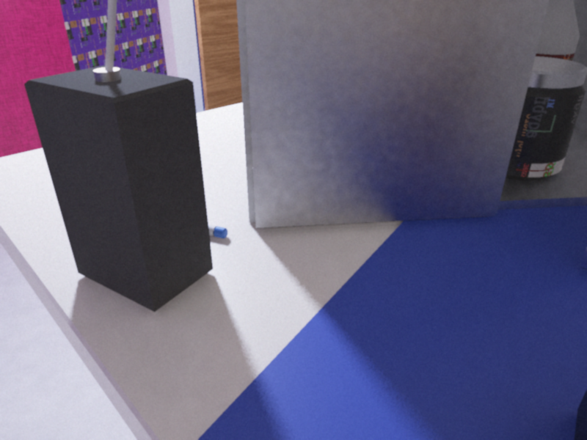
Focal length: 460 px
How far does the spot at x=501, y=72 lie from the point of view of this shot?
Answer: About 31.9cm
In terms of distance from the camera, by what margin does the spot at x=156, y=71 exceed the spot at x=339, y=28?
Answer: About 373.8cm
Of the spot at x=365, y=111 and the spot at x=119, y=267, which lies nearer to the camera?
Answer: The spot at x=119, y=267
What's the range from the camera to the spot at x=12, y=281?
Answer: About 153.7cm
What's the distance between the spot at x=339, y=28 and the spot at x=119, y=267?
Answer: About 20.4cm
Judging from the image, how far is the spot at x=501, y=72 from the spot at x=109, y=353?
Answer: About 31.1cm
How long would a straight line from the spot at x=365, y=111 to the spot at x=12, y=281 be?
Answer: About 159.7cm
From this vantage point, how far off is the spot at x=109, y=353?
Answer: About 24.9cm
